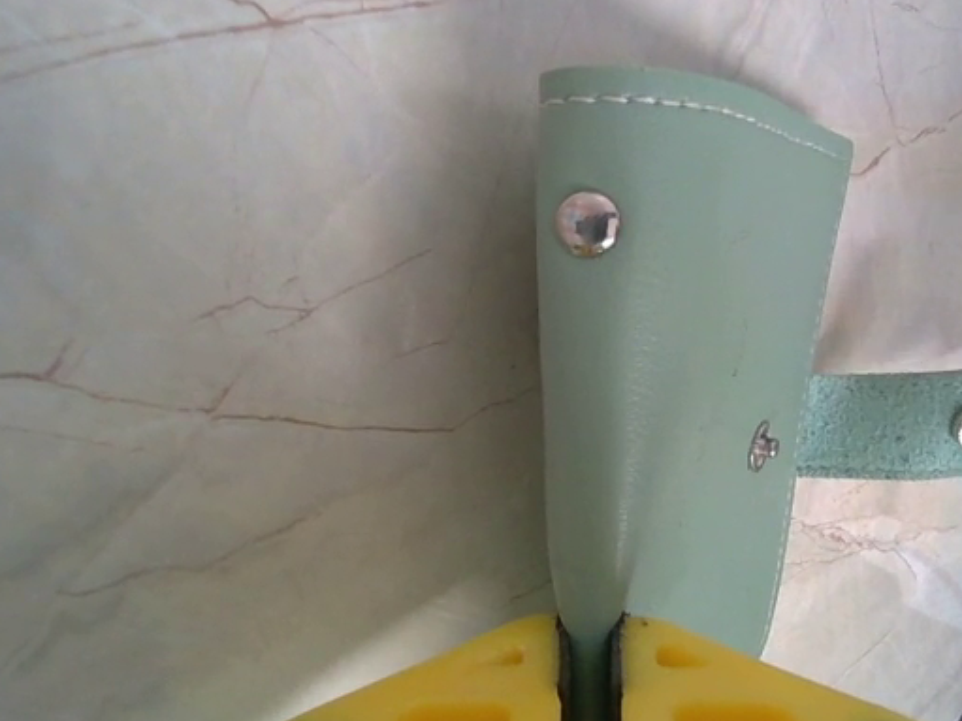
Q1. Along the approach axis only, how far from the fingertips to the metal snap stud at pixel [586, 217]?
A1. approximately 0.8 centimeters

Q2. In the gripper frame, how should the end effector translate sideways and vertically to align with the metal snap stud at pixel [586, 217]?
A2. left by 0.1 centimeters and up by 5.4 centimeters

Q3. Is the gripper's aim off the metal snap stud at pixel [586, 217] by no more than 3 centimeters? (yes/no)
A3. no

